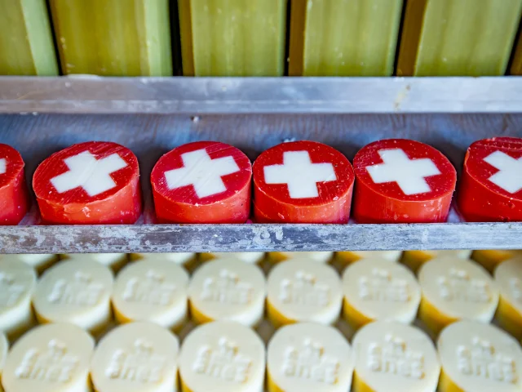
Where along the depth axis is the red soap with white cross near (89, 185), counting from the camera in cm?
49.7cm

Which is at a greater distance from the camera, point (36, 235) or the round cream soap near (455, 292)?
the round cream soap near (455, 292)

How far back from the lens is point (406, 56) in cm?
50.1cm

I'd like the distance from the camera to point (366, 294). Use cm.
57.1cm

Let me know the depth of point (90, 31). Use cm.
48.3cm

In three-dimensional space, how far apart are the round cream soap near (455, 292) and the red soap with white cross near (89, 185) in cm?
26.8cm

